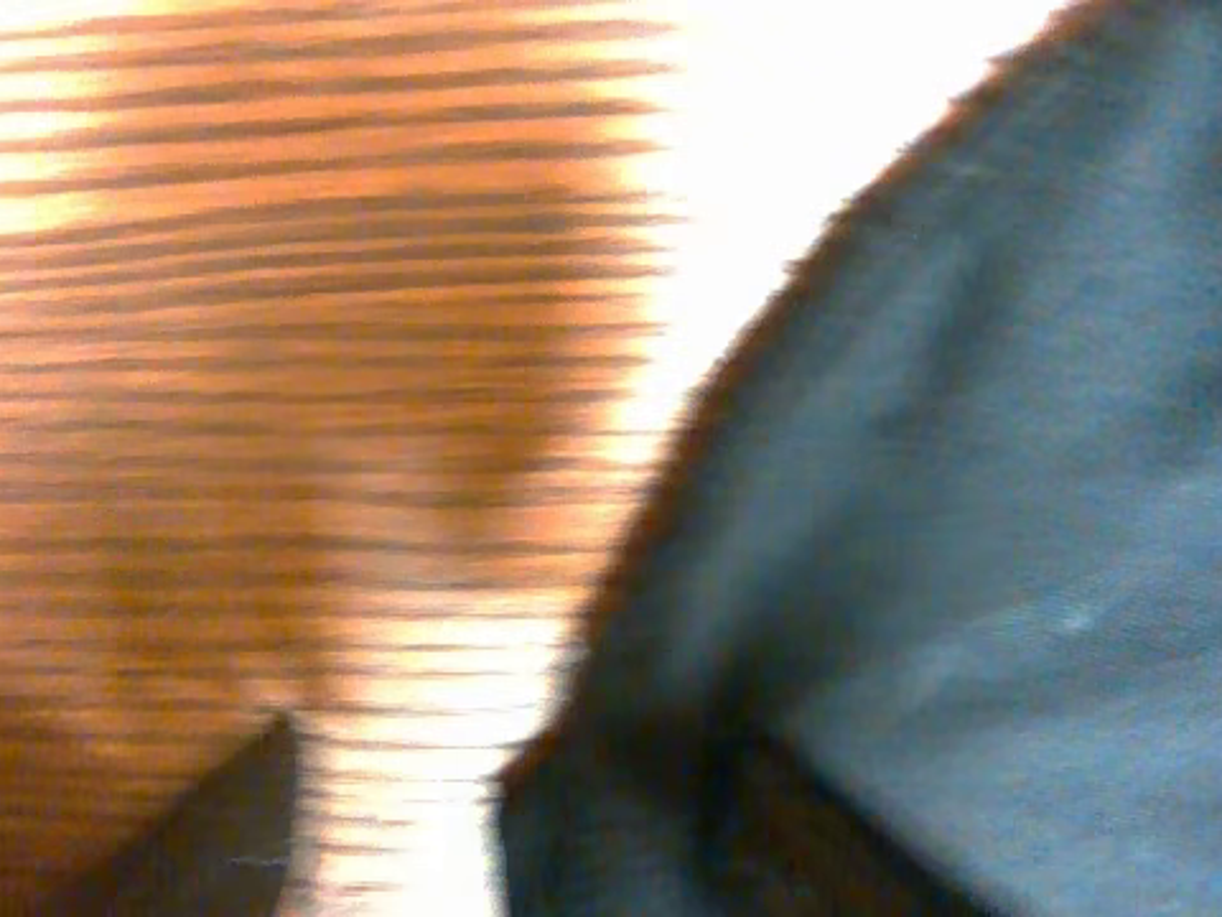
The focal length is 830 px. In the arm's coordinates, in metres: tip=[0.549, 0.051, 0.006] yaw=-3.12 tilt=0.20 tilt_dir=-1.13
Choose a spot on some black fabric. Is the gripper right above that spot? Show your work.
Black fabric: pixel (973, 584)
Going straight down, the gripper lands at: (525, 716)
Gap right in the picture ≈ 0.048 m
Gap up in the picture ≈ 0.022 m
Picture right, in the arm's axes = (cos(yaw), sin(yaw)) = (cos(-3.12), sin(-3.12)) = (-1.000, -0.022)
Picture up, in the arm's axes = (-sin(yaw), cos(yaw)) = (0.022, -1.000)
Move = gap right × picture right + gap up × picture up = 0.048 × (-1.000, -0.022) + 0.022 × (0.022, -1.000) = (-0.048, -0.023) m
Target = tip + move = (0.549, 0.051) + (-0.048, -0.023) = (0.501, 0.028) m
Distance to move = √((-0.048)² + (-0.023)²) = 0.053 m
Lined up (within 0.02 m)? 0.053 ≥ 0.02, so no
